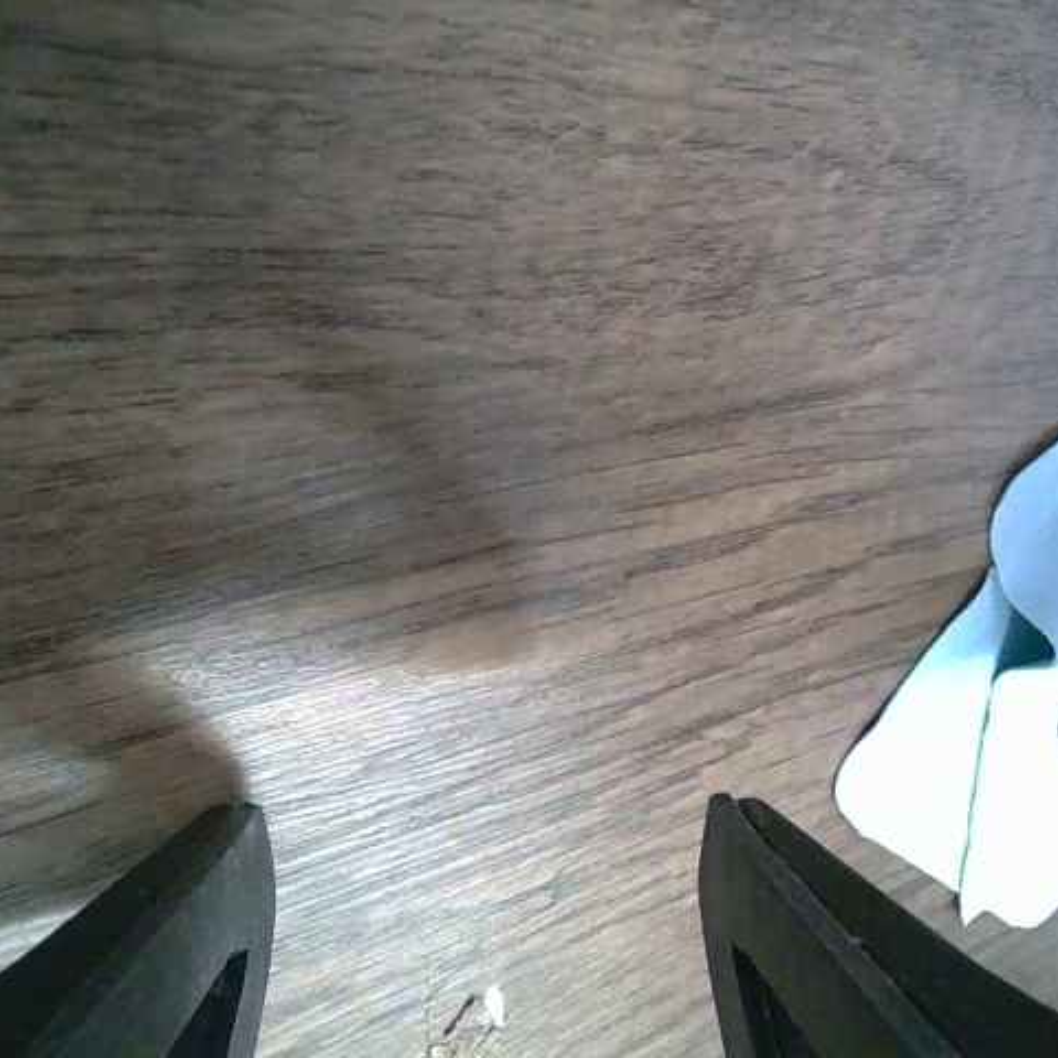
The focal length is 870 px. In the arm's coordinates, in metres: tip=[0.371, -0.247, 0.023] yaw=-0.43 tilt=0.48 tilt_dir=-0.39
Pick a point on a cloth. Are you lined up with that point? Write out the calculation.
Cloth: at (962, 781)
Going straight down, the gripper lands at: (431, 773)
Offset right in the picture ≈ 0.118 m
Offset up in the picture ≈ -0.048 m
Picture right, in the arm's axes = (cos(yaw), sin(yaw)) = (cos(-0.43), sin(-0.43)) = (0.909, -0.417)
Picture up, in the arm's axes = (-sin(yaw), cos(yaw)) = (0.417, 0.909)
Move = offset right * picture right + offset up * picture up = 0.118 * (0.909, -0.417) + (-0.048) * (0.417, 0.909) = (0.087, -0.093) m
Target = tip + move = (0.371, -0.247) + (0.087, -0.093) = (0.458, -0.340) m
Length of the move = sqrt(0.087^2 + (-0.093)^2) = 0.127 m
Lined up (within 0.02 m)? 0.127 >= 0.02, so no
